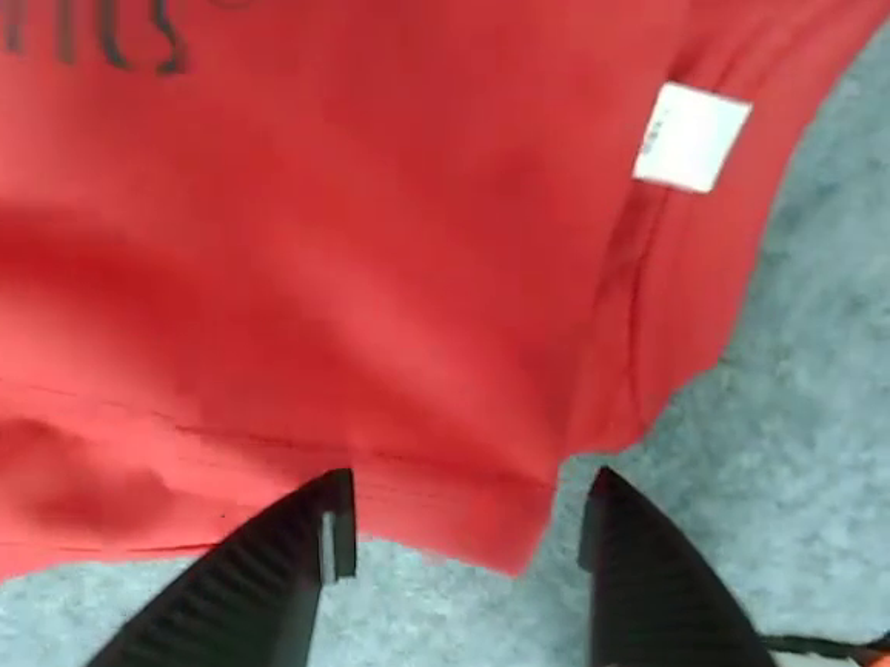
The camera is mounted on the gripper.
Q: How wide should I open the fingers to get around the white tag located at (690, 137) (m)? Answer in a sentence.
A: A gripper closing on the white tag located at (690, 137) needs an opening of about 0.016 metres.
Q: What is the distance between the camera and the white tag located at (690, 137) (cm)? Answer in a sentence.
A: The range from the camera to the white tag located at (690, 137) is 12.3 centimetres.
